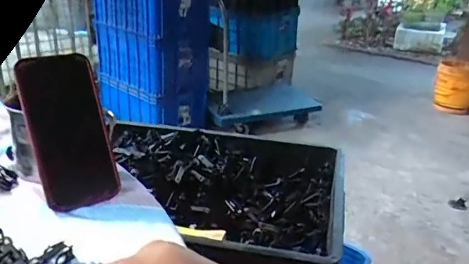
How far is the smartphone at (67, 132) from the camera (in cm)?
43.7
